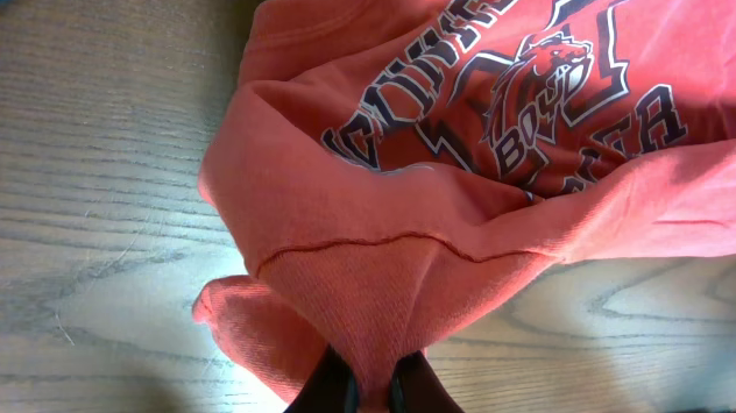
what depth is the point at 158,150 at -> It's about 191mm away.
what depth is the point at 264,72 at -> It's about 179mm away.
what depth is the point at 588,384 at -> It's about 351mm away.
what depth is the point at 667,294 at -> It's about 347mm away.
